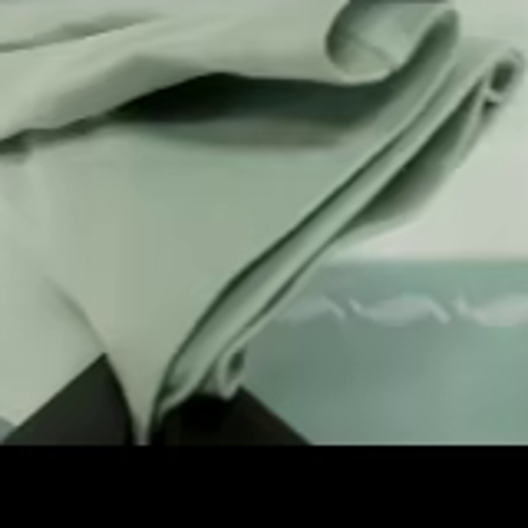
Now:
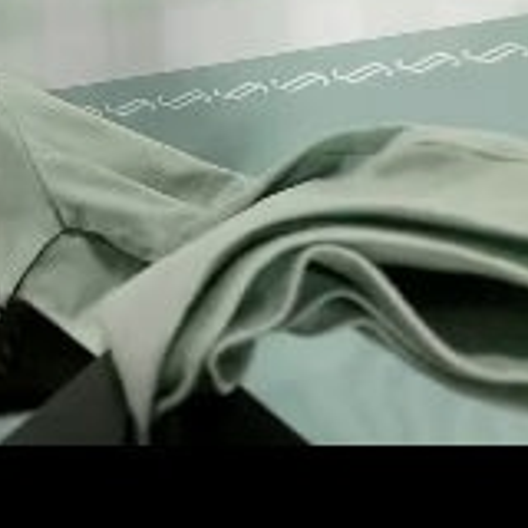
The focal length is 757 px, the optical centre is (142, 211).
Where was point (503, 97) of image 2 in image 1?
out of view
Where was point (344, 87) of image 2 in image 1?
[370, 325]
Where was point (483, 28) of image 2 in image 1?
out of view
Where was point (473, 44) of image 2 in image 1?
out of view
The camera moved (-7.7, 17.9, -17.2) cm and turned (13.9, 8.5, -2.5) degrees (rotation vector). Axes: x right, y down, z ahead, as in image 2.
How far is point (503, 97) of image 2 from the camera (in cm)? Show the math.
Match in image 1: out of view, so can't triangulate
Depth ≈ 40.6 cm
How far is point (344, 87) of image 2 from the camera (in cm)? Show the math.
Match in image 1: (370, 325)
Lens distortion: small
With the camera's turn undone = (370, 325) rotated by (-13.9, -8.5, 2.5) degrees = (253, 525)
Disparity in y = 525 − 87 = 438 px
Pixels from centre = 525 − 211 = 314 px
Depth = (focal length × move down − pixels from centre × move ahead) / disparity = (757 × 17.9 − 314 × (-17.2)) / 438 = (13550.3 − (-5400.8)) / 438 = 18951.1 / 438 = 43.3 cm
